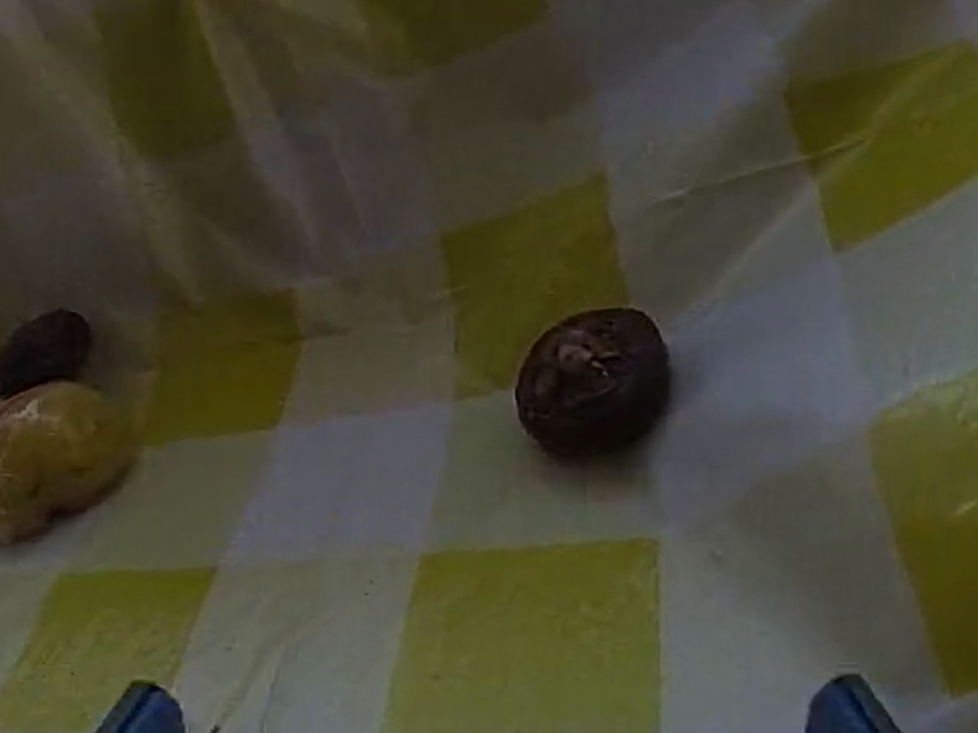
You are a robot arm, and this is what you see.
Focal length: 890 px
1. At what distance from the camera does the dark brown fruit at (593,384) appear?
21.1 cm, roughly.
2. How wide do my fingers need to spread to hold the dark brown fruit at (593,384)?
I'd say 3.8 cm.
